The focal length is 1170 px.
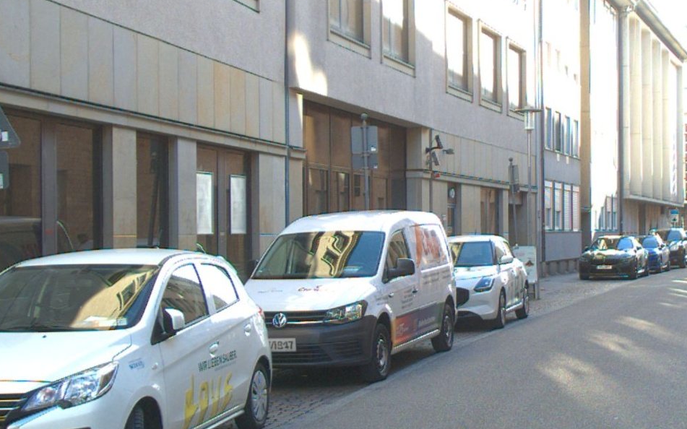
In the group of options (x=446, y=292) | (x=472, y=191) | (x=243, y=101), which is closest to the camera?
(x=446, y=292)

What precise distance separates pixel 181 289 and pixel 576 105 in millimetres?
37118

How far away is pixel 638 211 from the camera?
60.9m

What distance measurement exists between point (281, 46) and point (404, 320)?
7838 mm

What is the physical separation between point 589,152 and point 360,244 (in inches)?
1369

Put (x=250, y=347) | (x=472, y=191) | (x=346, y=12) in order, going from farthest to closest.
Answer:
1. (x=472, y=191)
2. (x=346, y=12)
3. (x=250, y=347)

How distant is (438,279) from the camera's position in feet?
48.6

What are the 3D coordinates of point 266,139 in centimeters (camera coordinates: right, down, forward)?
(-125, -116, 1908)

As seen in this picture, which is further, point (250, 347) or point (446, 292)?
point (446, 292)

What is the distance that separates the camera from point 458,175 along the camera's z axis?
29.9 meters

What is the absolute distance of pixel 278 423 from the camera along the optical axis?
1008 cm

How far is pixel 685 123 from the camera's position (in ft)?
240

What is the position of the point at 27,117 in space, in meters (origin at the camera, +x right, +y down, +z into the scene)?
(-3.33, -0.98, 12.63)

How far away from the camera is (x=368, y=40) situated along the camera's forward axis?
78.3ft

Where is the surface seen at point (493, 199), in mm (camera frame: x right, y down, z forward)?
(4412, -417, 34189)

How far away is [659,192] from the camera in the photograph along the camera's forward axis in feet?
210

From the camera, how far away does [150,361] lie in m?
7.46

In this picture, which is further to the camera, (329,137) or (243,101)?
(329,137)

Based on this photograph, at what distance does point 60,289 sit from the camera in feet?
30.2

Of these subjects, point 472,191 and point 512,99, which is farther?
point 512,99

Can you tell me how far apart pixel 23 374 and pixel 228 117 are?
35.6 ft

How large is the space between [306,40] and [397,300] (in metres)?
8.61

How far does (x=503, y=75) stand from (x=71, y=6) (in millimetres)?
22758
